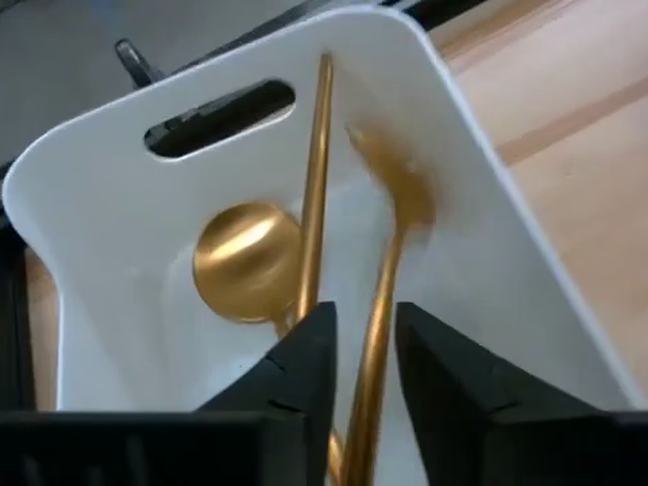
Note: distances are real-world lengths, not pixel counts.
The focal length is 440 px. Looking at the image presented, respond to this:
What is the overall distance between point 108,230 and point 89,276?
0.058ft

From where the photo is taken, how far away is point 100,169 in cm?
15.5

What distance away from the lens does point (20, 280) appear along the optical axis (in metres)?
0.226

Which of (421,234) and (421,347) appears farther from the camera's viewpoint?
(421,234)

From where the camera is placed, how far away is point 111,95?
1720mm

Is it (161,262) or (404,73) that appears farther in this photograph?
(161,262)

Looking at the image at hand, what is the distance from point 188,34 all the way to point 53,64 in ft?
2.193

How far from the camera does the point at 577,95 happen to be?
0.640ft

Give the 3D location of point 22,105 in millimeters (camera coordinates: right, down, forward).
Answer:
(-1269, -576, 1846)

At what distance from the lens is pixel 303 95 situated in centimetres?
15.3

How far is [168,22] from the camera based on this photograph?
6.044ft

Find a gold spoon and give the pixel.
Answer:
(377, 336)

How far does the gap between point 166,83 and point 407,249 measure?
0.109 meters

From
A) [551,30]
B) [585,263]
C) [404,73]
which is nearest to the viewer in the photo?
[404,73]

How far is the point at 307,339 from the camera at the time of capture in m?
0.081

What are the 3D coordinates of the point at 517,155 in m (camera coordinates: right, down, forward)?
(0.085, -0.038, 0.190)

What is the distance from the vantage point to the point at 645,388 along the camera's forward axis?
0.460ft

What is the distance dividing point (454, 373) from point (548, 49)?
202mm
